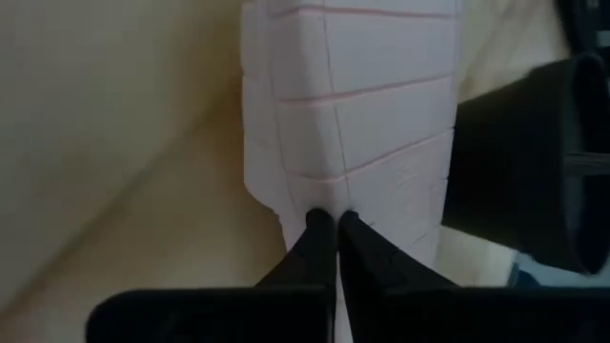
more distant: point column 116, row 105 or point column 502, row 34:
point column 502, row 34
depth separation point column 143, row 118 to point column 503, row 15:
8.2 in
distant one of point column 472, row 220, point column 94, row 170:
point column 472, row 220
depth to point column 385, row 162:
4.7 in
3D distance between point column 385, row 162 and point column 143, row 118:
4.0 in
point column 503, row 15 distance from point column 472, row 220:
11.1 in
